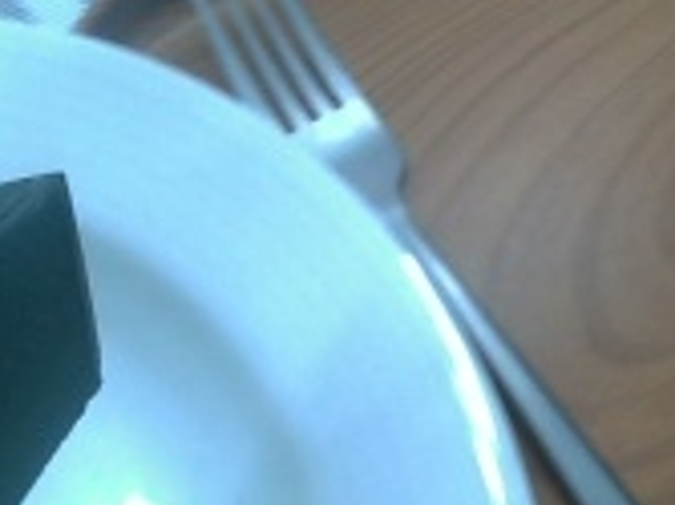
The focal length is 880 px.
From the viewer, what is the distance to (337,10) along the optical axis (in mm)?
206

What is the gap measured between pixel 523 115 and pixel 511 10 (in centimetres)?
3.0

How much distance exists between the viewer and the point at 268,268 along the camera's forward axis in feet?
0.489

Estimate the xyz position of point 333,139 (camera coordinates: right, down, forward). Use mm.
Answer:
(0, -24, 190)

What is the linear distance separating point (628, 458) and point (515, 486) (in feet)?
0.137

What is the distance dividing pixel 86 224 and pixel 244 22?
0.223 ft

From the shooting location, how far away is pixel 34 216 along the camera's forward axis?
82 mm

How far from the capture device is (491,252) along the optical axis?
178 mm

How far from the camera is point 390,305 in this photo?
0.143 metres

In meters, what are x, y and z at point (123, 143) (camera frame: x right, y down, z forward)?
(-0.036, -0.019, 0.159)

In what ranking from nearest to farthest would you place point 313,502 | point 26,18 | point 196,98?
point 313,502 < point 196,98 < point 26,18

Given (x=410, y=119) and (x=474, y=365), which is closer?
(x=474, y=365)

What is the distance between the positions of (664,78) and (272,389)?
0.393 feet

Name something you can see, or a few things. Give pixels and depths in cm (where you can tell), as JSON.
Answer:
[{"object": "plate", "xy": [224, 470], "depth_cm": 15.0}, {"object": "fork", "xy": [515, 381]}]

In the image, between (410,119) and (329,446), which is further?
(410,119)

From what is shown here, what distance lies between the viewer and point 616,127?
192mm

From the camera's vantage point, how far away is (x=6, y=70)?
164mm

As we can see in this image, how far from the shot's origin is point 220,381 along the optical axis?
0.491 feet
